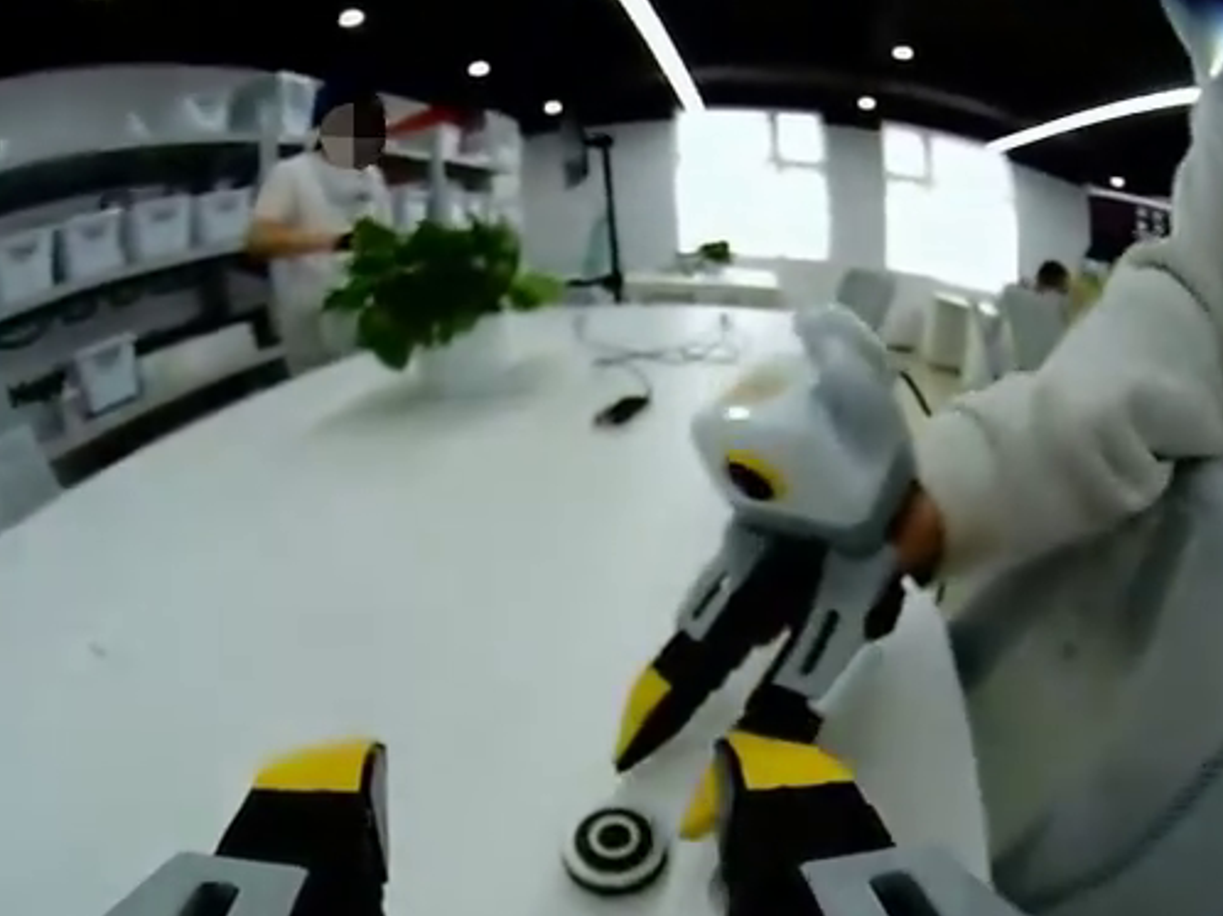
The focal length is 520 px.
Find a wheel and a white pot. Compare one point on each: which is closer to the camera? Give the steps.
Wheel: at (617, 855), depth ≈ 16.5 cm
White pot: at (470, 364), depth ≈ 79.0 cm
Compare the depths: 16.5 < 79.0
Answer: wheel
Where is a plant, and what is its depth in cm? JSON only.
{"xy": [421, 286], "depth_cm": 68.4}
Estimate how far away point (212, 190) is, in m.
1.99
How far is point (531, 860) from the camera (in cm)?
18.2
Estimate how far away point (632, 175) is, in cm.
447.7
